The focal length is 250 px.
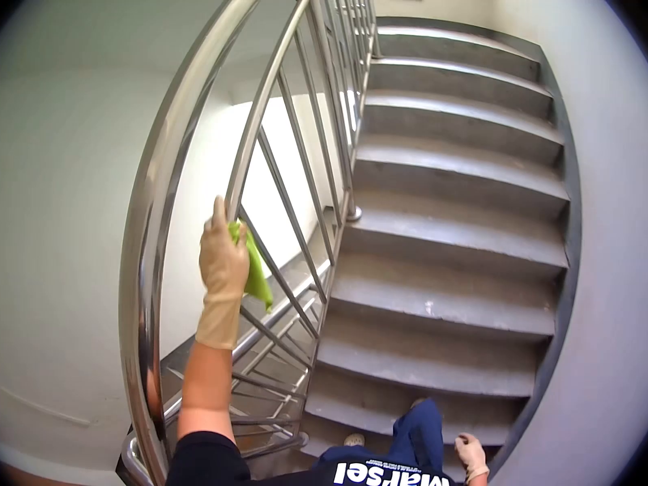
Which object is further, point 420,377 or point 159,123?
point 420,377

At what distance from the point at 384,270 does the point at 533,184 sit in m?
0.826

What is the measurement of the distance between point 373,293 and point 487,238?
56.3 centimetres

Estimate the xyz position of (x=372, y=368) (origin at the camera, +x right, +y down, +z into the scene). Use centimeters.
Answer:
(22.4, 56.5, 100.6)

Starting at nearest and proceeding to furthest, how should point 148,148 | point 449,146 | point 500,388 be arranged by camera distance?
point 148,148
point 500,388
point 449,146

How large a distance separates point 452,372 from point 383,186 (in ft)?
2.899

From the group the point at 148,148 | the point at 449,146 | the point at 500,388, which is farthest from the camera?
the point at 449,146

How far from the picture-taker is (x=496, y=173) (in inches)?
34.66

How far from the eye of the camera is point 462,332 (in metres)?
0.895

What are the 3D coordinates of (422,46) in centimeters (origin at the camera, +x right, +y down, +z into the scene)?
(62.8, -122.7, 109.9)

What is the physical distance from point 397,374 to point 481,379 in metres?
0.404

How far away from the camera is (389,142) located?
1.159 metres

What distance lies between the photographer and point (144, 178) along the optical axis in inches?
8.69

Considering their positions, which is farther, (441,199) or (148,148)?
(441,199)

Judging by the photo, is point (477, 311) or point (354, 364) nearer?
point (477, 311)

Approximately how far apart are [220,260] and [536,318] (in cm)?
123.8

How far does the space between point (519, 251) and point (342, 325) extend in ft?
2.903

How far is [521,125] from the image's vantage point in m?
0.918

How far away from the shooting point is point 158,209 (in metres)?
0.238

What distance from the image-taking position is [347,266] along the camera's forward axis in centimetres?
111.1

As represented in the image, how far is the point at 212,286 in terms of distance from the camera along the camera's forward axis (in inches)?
12.85

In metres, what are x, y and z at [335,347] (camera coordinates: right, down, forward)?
(0.057, 0.488, 1.091)

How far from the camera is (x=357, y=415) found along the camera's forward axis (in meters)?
0.986
